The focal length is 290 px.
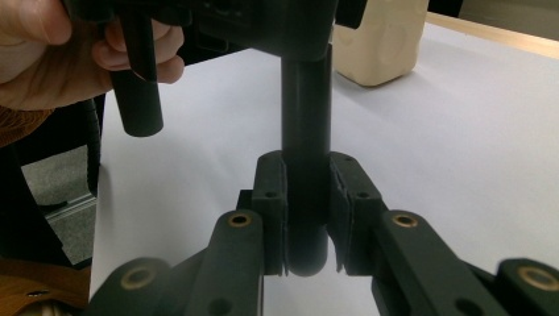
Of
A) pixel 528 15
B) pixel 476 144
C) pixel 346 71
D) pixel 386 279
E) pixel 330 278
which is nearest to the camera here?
pixel 386 279

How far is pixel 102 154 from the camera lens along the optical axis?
0.305 meters

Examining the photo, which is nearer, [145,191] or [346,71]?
[145,191]

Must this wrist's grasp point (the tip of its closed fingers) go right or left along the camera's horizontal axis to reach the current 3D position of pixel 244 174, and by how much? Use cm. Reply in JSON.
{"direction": "left", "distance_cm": 3.9}

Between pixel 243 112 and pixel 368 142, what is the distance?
0.145 meters

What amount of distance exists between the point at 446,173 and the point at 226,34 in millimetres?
205

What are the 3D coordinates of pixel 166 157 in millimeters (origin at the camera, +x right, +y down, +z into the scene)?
(-112, 0, 286)

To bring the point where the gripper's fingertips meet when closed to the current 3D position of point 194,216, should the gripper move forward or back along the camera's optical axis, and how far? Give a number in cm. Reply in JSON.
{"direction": "forward", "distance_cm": 11.1}

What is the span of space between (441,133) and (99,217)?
0.303m

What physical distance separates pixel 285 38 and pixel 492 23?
5.566ft

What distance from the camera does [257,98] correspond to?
1.145 ft

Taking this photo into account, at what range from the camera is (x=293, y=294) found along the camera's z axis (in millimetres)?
169

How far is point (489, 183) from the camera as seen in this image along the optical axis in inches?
8.16

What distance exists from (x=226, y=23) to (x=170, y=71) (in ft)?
0.408

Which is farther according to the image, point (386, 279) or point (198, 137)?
point (198, 137)

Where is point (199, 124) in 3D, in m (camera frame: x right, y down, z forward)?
(-0.089, -0.037, 0.322)

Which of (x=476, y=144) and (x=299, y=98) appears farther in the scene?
(x=476, y=144)

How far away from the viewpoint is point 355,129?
276mm

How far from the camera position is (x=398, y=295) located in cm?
6.1

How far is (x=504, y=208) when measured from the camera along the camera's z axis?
191 mm

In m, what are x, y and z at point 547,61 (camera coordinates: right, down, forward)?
(0.301, -0.108, 0.320)

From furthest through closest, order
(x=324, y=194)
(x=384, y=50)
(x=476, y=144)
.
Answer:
(x=384, y=50) > (x=476, y=144) > (x=324, y=194)

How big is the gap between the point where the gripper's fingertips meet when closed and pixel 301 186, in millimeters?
27

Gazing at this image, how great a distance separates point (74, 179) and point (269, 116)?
4.447 feet

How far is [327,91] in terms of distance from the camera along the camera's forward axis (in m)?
0.078

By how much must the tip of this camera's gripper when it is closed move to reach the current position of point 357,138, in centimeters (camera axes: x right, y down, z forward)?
(6.4, -2.4, 15.3)

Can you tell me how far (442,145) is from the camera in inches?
9.57
